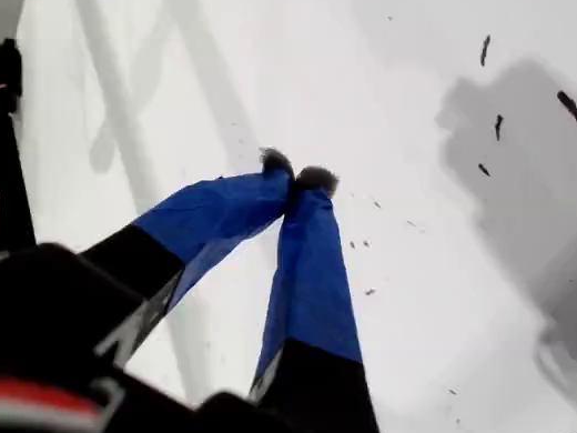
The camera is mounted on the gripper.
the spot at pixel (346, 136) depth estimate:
24.7cm
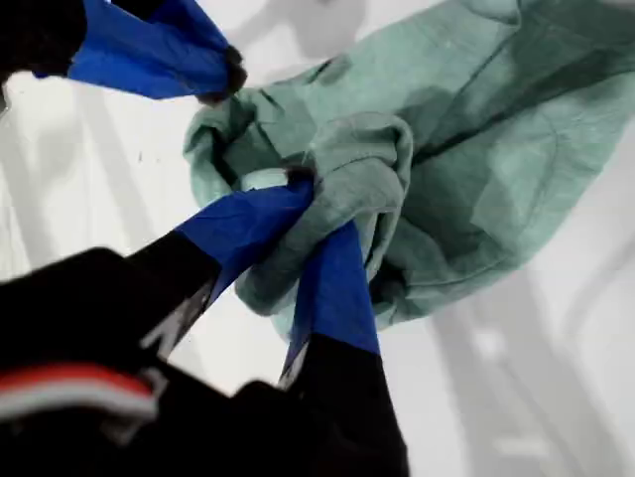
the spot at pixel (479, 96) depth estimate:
23.8cm
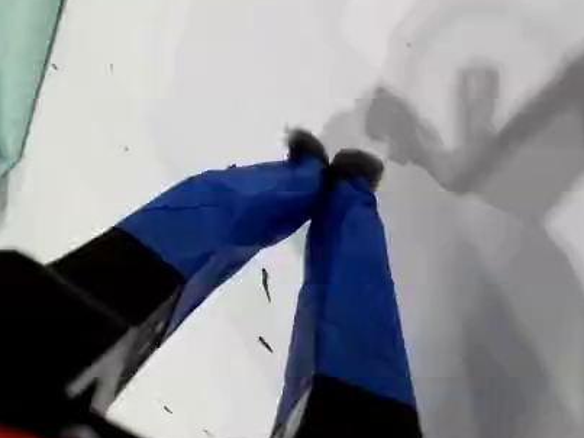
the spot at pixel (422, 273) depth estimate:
18.3cm
